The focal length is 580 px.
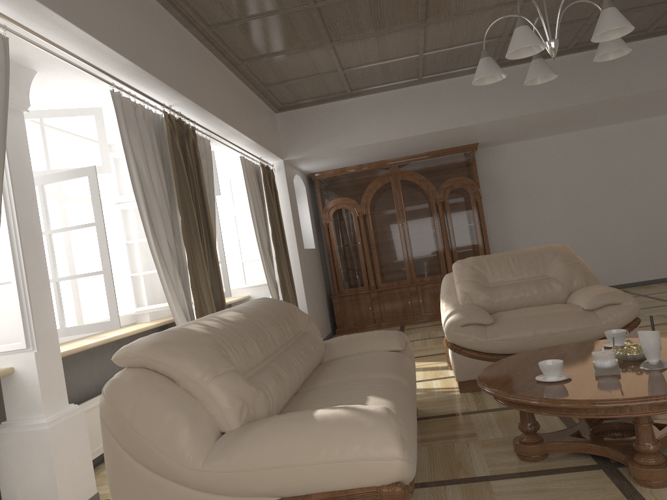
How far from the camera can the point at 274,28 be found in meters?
4.48

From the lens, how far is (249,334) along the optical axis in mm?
2568

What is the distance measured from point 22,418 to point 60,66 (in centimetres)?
181

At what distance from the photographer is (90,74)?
3.02 meters

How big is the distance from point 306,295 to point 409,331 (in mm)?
1463

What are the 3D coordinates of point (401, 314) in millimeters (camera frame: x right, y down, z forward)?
(940, 895, 7981)

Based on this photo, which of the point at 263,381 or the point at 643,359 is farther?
the point at 643,359

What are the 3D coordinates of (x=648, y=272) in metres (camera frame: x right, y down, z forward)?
(4.41, 0.31, 8.09)

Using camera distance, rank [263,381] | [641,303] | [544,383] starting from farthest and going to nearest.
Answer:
[641,303] > [544,383] > [263,381]

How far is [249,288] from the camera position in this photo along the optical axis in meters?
6.83

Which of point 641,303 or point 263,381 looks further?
point 641,303

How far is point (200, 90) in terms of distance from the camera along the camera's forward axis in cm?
421

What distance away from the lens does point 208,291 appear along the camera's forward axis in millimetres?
3784

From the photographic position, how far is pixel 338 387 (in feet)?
8.74

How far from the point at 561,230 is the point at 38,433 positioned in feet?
24.0

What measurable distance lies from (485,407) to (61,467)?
2401mm

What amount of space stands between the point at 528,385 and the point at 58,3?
2.63 metres

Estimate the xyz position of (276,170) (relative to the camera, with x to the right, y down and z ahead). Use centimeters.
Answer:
(-67, -94, 677)

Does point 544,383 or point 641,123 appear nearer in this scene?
point 544,383

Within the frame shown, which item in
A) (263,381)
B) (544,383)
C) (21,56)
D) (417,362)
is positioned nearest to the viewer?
(263,381)

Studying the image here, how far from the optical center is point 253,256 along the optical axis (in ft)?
22.4

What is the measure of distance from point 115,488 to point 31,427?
1090 millimetres

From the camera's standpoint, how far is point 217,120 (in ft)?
15.1
